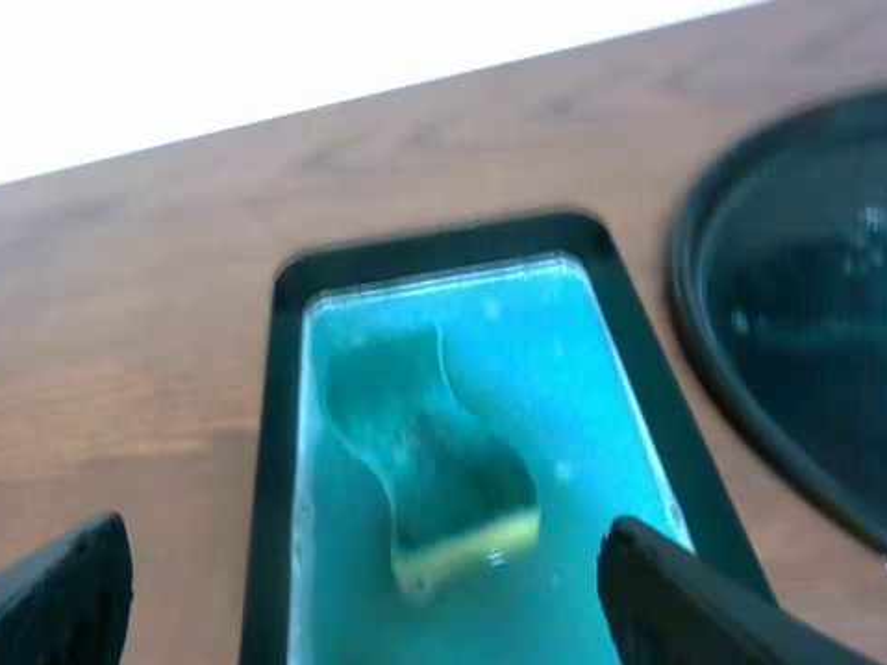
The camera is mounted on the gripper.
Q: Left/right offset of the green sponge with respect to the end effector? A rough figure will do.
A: 4 centimeters right.
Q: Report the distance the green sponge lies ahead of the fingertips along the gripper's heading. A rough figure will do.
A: 13 centimeters.
